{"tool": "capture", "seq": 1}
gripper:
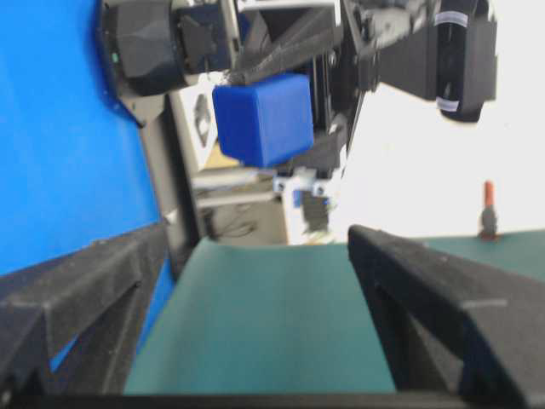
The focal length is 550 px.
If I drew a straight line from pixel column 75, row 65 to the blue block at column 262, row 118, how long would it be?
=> 42.3 centimeters
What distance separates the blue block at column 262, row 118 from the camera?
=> 27.3 centimeters
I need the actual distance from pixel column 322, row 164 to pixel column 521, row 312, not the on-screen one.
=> 27.4 centimeters
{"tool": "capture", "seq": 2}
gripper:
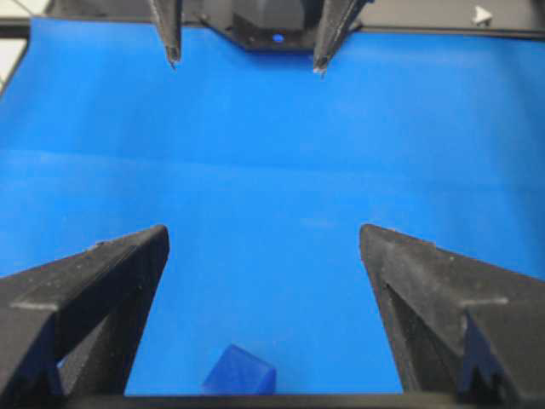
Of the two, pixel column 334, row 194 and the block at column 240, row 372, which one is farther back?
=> pixel column 334, row 194
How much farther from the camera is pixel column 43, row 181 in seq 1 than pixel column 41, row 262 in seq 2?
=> 8.8 centimeters
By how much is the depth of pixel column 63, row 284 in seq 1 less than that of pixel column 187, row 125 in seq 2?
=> 47.8 centimeters
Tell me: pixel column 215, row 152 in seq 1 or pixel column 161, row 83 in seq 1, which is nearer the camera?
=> pixel column 161, row 83 in seq 1
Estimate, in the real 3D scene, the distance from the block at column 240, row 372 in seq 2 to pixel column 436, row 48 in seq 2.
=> 48.0 centimeters
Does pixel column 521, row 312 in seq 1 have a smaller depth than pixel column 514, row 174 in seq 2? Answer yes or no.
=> yes
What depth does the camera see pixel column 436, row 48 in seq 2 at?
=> 66.3 centimeters
